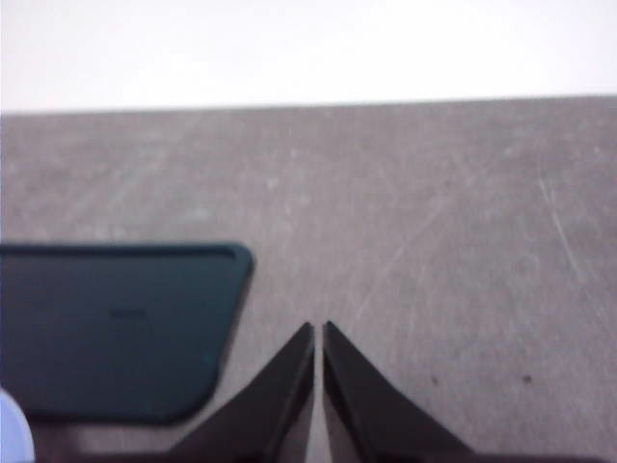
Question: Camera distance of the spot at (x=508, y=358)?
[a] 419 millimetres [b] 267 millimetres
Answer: [b] 267 millimetres

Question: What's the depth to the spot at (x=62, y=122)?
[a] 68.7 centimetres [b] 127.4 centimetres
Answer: [a] 68.7 centimetres

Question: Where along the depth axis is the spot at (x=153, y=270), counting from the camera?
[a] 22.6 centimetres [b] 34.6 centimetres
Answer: [b] 34.6 centimetres

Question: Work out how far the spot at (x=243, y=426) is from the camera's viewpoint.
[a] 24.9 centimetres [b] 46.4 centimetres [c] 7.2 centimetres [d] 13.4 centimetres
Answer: [c] 7.2 centimetres

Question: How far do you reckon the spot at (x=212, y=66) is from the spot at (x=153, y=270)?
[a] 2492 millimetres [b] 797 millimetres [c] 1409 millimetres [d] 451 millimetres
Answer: [d] 451 millimetres

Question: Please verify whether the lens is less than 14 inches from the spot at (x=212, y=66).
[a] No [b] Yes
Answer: [a] No

